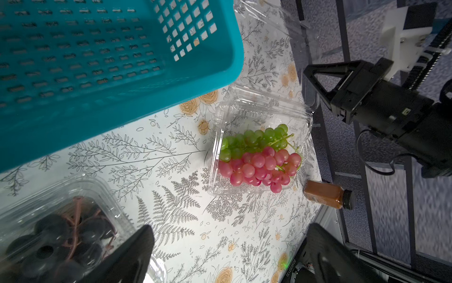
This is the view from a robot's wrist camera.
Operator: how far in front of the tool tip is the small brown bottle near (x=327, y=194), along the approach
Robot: 23.3 cm more.
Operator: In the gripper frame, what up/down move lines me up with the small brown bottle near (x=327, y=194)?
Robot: The up/down move of the end effector in its own frame that lines it up with the small brown bottle near (x=327, y=194) is 20.2 cm down.
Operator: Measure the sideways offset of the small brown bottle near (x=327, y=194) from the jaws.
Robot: For the small brown bottle near (x=327, y=194): 24.7 cm right.
